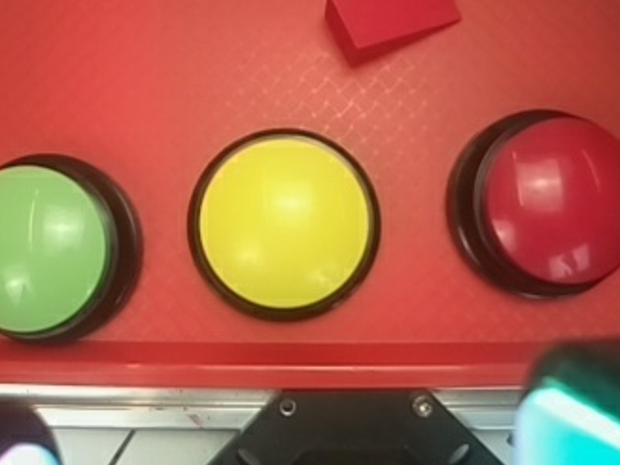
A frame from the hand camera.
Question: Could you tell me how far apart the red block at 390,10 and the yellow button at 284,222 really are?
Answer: approximately 11.0 cm

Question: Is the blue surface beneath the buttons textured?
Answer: The surface beneath the buttons is red rather than blue, and it does have a visible texture.

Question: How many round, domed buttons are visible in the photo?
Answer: Three buttons.

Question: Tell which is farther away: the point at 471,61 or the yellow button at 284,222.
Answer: the point at 471,61

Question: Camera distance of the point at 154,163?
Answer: approximately 29.0 cm

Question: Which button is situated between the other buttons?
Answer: The yellow button is situated between the green button and the red button.

